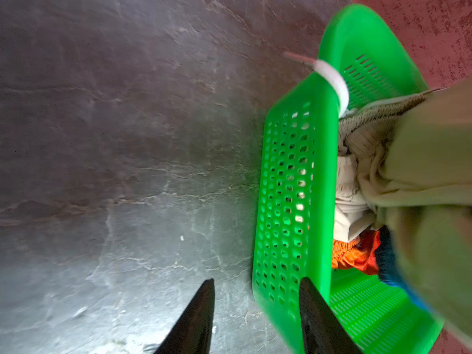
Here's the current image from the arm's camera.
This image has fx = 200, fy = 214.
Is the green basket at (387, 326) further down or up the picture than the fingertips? down
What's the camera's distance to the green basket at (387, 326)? 214mm
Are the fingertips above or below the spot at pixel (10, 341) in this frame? above
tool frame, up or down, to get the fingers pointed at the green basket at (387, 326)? down
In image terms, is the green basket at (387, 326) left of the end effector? nope
